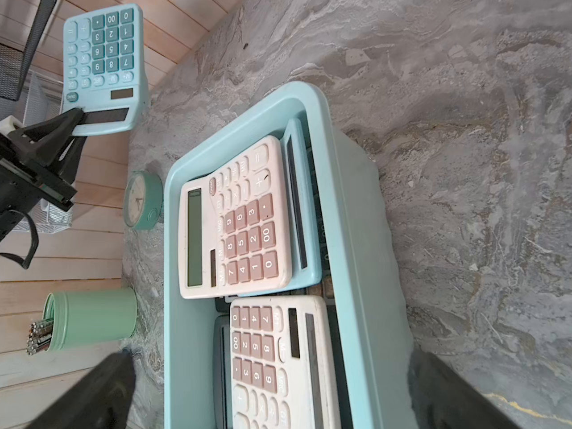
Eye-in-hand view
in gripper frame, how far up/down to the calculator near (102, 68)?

You'd move 2.2 in up.

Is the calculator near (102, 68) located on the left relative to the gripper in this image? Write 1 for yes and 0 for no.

1

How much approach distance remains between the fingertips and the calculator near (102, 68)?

Roughly 12.6 in ahead of the tips.

